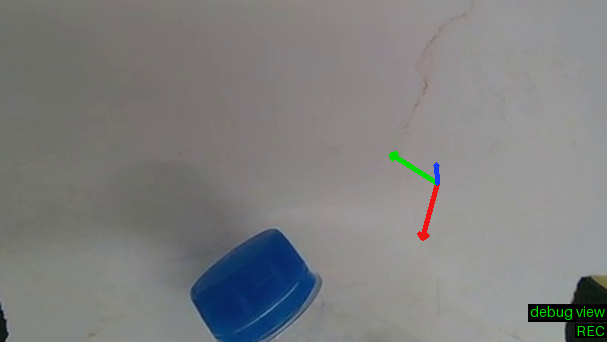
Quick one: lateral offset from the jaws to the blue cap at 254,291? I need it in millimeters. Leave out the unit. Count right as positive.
-6
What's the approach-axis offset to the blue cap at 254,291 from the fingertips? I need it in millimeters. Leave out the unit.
36
